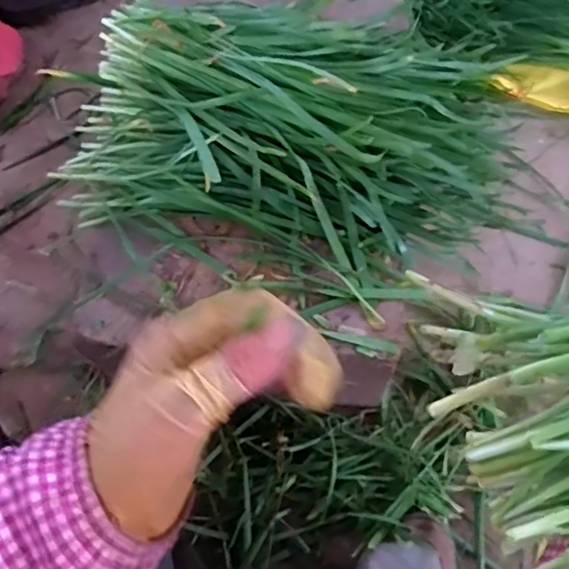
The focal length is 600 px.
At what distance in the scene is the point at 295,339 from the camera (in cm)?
23.9

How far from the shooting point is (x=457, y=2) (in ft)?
2.678

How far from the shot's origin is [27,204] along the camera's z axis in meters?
0.851

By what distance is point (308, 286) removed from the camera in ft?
1.751

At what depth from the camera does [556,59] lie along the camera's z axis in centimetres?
84.6

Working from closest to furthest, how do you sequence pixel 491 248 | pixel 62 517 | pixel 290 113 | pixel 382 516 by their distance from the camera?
pixel 62 517, pixel 290 113, pixel 382 516, pixel 491 248

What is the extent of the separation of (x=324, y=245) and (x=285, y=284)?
5.4 cm

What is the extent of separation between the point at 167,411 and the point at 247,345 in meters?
0.038

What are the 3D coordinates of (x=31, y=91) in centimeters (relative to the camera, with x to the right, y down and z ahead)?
(-39.3, -30.1, 93.4)

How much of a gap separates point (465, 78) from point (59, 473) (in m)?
0.490

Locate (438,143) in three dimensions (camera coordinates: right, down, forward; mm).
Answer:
(142, -129, 539)

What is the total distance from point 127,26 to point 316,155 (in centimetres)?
19.7

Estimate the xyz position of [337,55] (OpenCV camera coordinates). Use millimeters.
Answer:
(50, -214, 546)

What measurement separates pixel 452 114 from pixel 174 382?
0.421 metres

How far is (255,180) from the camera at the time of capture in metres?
0.530

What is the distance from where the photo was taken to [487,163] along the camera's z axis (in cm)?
55.6

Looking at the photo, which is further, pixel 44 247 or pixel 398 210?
pixel 44 247

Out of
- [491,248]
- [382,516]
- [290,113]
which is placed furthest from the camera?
[491,248]

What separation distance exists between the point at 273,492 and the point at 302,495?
0.112 feet

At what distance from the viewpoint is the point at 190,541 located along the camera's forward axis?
645 millimetres

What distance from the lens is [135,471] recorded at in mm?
234

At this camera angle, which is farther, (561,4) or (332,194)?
(561,4)

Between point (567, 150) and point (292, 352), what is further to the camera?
point (567, 150)
